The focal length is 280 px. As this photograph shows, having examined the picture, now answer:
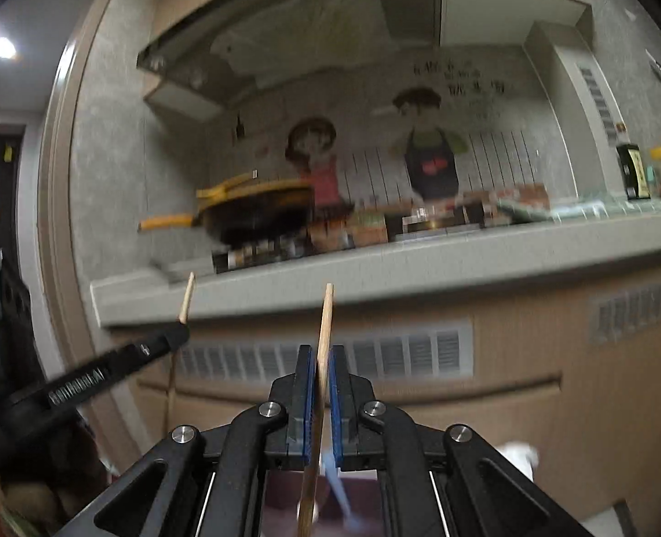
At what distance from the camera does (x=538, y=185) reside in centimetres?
72.7

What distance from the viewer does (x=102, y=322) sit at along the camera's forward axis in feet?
1.743

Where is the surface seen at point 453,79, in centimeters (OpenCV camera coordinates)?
(43.3, -66.3, 75.2)

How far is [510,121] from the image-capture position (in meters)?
0.719

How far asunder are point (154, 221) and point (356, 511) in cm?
78.5

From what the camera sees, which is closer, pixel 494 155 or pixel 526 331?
pixel 526 331

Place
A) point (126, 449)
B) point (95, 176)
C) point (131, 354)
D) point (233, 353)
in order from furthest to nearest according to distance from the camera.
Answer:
point (95, 176) → point (126, 449) → point (233, 353) → point (131, 354)

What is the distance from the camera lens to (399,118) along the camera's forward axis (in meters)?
0.834

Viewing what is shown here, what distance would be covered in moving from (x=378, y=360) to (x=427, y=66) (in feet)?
3.205

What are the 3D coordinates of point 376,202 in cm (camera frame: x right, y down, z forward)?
(15.2, -21.6, 90.1)

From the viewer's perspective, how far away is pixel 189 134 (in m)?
0.950

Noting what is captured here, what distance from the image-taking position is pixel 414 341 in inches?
13.69

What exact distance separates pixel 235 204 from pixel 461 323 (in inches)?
19.26

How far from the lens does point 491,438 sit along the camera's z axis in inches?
12.81

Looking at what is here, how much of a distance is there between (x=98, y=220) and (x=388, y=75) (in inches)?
40.54

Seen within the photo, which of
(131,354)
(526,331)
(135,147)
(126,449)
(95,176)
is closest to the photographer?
(131,354)

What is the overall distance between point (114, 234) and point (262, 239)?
0.445 metres

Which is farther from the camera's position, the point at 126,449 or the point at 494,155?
the point at 494,155

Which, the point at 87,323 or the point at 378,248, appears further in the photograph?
the point at 87,323

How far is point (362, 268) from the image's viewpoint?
1.085ft

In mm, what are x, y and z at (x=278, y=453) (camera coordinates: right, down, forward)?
(-14, 51, 65)

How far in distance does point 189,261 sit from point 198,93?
641mm

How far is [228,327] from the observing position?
429 mm
